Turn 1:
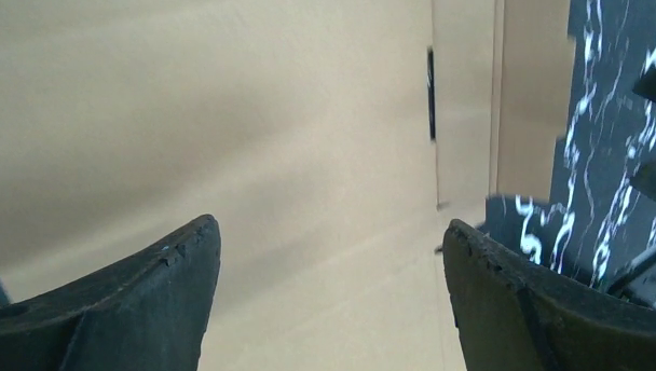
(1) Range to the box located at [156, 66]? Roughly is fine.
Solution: approx. 16 cm
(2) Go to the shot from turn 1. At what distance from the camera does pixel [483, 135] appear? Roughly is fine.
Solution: approx. 26 cm
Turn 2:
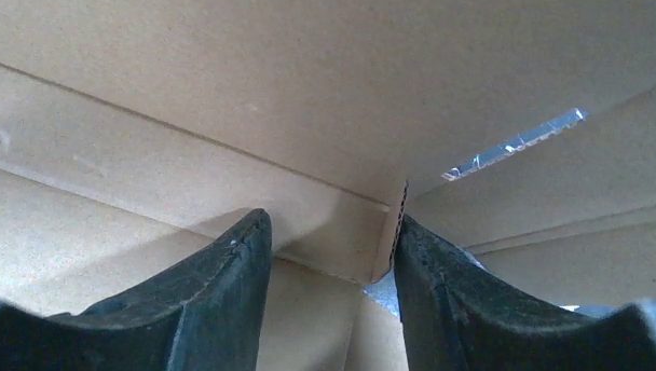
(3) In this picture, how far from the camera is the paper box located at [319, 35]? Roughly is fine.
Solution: approx. 8 cm
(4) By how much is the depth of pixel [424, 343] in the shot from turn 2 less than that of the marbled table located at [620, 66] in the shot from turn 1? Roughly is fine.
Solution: 22 cm
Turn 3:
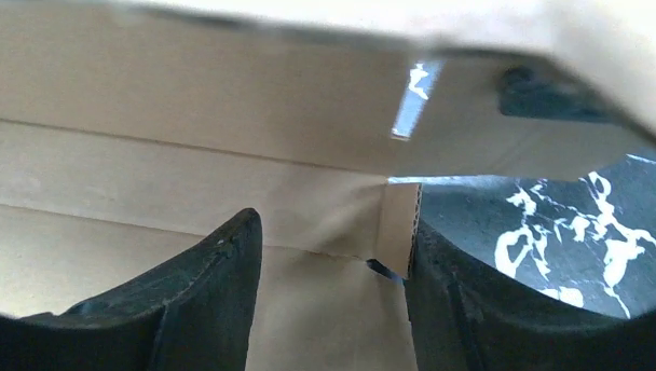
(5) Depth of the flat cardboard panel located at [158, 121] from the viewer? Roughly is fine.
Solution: approx. 14 cm
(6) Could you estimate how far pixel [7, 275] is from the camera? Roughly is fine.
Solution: approx. 16 cm
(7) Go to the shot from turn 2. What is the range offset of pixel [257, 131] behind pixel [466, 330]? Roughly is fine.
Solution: approx. 6 cm
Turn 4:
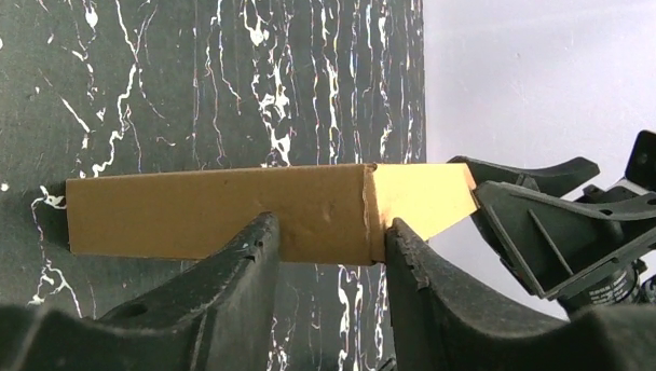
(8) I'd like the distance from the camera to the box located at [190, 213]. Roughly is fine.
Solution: approx. 17 cm
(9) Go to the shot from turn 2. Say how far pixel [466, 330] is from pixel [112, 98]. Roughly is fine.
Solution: approx. 12 cm
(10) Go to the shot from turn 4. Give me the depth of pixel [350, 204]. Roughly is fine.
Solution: approx. 14 cm
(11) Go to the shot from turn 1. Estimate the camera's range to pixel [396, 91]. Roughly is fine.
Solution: approx. 22 cm
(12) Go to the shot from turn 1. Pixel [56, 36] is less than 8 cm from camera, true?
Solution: no
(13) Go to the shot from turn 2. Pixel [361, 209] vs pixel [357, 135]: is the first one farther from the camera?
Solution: yes
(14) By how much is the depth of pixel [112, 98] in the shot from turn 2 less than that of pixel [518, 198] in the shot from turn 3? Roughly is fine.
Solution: 3 cm
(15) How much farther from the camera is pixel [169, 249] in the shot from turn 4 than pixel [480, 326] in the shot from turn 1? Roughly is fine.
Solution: 6 cm
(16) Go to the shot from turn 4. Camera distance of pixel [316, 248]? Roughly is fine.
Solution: approx. 15 cm
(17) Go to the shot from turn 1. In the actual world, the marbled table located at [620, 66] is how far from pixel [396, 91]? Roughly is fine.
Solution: approx. 20 cm
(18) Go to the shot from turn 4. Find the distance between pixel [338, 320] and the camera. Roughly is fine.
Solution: approx. 44 cm
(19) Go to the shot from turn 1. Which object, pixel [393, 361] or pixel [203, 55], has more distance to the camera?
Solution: pixel [393, 361]
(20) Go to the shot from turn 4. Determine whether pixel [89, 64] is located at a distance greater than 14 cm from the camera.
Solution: yes
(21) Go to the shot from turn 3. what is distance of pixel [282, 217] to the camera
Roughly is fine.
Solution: approx. 16 cm
